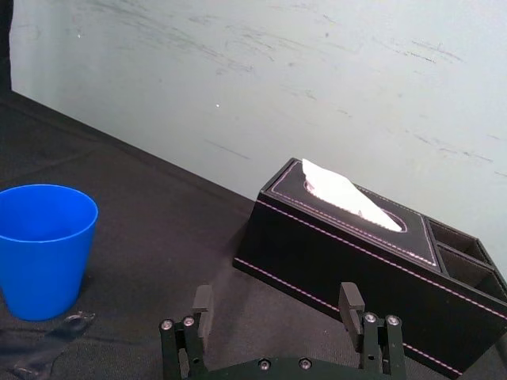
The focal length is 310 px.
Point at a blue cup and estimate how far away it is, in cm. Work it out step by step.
Pixel: (48, 221)
Edge pixels: (49, 184), (49, 318)
Apparent span = 318 - 184 = 134 px
True span ≈ 9.6 cm
Distance = focal length · true span / apparent span = 310 · 9.6 / 134 = 22.2 cm
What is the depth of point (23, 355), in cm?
19.9
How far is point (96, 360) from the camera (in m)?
0.210
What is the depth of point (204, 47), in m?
0.673
